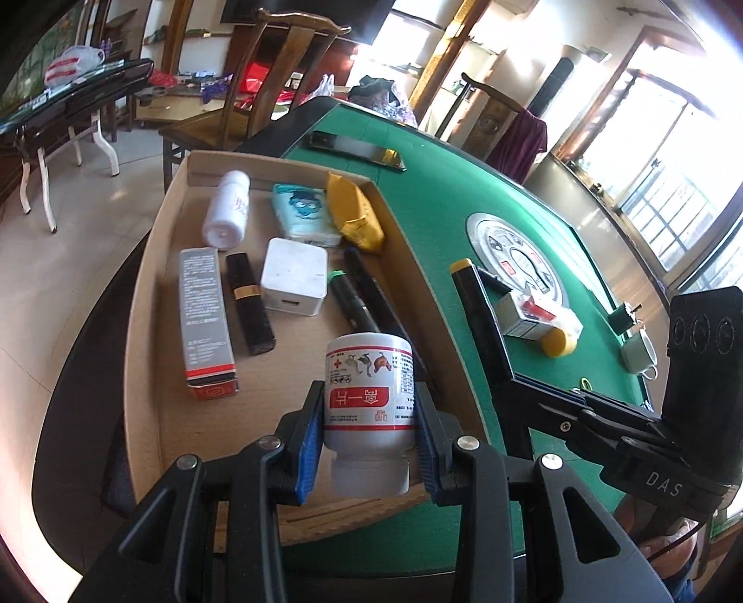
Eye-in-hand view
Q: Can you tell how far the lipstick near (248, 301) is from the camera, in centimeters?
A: ~16.8 centimeters.
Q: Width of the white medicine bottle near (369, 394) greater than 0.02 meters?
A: Yes.
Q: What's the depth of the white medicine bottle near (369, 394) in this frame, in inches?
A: ~3.7 inches.
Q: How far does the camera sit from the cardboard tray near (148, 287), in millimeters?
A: ~138 millimeters.
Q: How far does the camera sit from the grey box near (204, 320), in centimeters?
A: ~13.9 centimeters.
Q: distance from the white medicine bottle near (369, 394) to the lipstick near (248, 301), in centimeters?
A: ~11.2 centimeters.
